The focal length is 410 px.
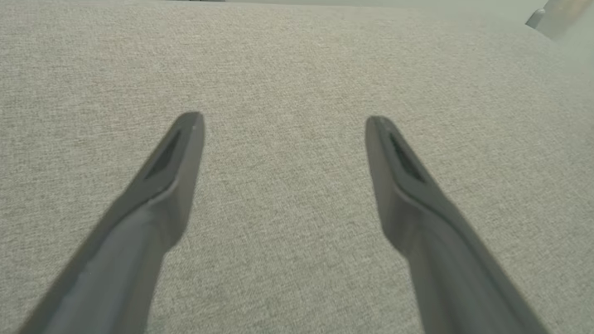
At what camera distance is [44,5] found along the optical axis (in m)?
0.28

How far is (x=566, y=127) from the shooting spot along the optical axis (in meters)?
0.38

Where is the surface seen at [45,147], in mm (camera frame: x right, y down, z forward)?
(-125, -9, 194)

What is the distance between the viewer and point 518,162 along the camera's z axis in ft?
1.03

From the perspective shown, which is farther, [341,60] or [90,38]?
[341,60]

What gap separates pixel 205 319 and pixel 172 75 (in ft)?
0.51

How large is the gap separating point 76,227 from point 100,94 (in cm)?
8.9

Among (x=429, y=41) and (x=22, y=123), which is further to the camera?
(x=429, y=41)

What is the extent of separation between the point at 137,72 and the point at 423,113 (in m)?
0.21

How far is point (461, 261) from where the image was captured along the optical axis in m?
0.07

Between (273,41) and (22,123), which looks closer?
(22,123)

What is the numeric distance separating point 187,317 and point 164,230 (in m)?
0.10

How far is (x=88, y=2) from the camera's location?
0.978ft

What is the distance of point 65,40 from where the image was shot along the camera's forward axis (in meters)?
0.25

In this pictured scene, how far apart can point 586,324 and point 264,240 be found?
18.7cm

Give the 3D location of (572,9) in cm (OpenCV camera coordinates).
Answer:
(161.9, -92.0, 231.0)

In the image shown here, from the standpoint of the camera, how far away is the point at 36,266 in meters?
0.16

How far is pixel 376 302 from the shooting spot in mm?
202

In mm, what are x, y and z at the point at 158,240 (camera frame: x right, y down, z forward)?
(-26, 14, 78)

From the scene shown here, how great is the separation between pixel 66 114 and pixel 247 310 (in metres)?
0.14

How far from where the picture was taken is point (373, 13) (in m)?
0.45

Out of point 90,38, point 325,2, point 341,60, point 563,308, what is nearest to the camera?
point 563,308

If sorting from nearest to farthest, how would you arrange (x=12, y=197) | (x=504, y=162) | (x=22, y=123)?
(x=12, y=197) < (x=22, y=123) < (x=504, y=162)
